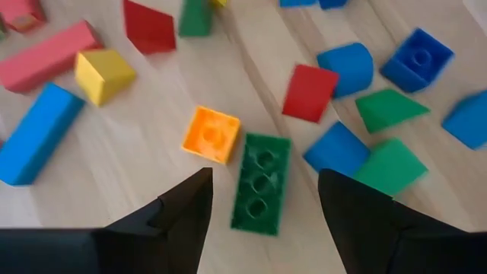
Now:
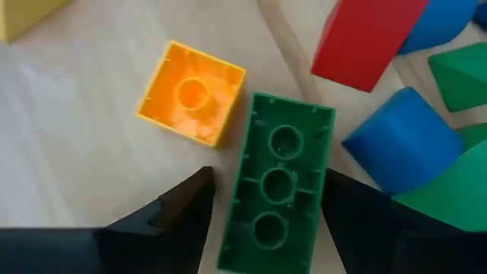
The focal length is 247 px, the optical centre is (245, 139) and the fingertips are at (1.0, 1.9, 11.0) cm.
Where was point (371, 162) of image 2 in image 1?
[317, 165]
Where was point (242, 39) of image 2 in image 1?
[238, 95]
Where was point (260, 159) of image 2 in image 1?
[251, 169]
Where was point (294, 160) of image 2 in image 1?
[271, 169]
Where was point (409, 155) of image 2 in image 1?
[336, 162]
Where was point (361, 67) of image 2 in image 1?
[308, 111]
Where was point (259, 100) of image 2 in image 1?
[249, 137]
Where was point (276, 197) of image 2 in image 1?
[260, 190]
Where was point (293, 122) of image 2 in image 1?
[269, 148]
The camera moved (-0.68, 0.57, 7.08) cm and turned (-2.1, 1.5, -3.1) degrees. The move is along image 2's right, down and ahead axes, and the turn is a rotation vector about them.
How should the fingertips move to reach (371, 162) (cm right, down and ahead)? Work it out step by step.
Same point in image 1: (317, 165)
Lens distortion: small
Without the rotation = (317, 165) rotated by (2.1, -1.5, 3.1) degrees = (309, 159)
Parallax in x = 309 - 371 = -62 px
Pixels from centre = 309 - 245 = 64 px
Depth = (focal length × move right - pixels from centre × move ahead) / parallax = (247 × (-0.68) - 64 × 7.08) / (-62) = (-167.96 - 453.12) / (-62) = -621.08 / (-62) = 10.0 cm
Right of the camera = (x - centre x) × depth / focal length = (371 - 245) × 10.0 / 247 = 5.1 cm
Down from the camera = (y - centre y) × depth / focal length = (162 - 139) × 10.0 / 247 = 0.9 cm
From the fingertips = (right, down, depth) - fingertips = (5.1, 0.9, 10.0) - (1.0, 1.9, 11.0) = (4.1, -1.0, -1.0) cm
Between the fingers? maybe
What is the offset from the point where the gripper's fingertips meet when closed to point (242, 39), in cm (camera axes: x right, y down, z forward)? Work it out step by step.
Same point in image 1: (238, 95)
Lens distortion: small
Without the rotation = (238, 95) rotated by (2.1, -1.5, 3.1) degrees = (234, 85)
Parallax in y = 85 - 39 = 46 px
Pixels from centre = 85 - 139 = -54 px
Depth = (focal length × move down - pixels from centre × move ahead) / parallax = (247 × 0.57 - (-54) × 7.08) / 46 = (140.79 - (-382.32)) / 46 = 523.11 / 46 = 11.4 cm
Right of the camera = (x - centre x) × depth / focal length = (242 - 245) × 11.4 / 247 = -0.1 cm
Down from the camera = (y - centre y) × depth / focal length = (39 - 139) × 11.4 / 247 = -4.6 cm
From the fingertips = (right, down, depth) - fingertips = (-0.1, -4.6, 11.4) - (1.0, 1.9, 11.0) = (-1.1, -6.5, 0.4) cm
Between the fingers? no
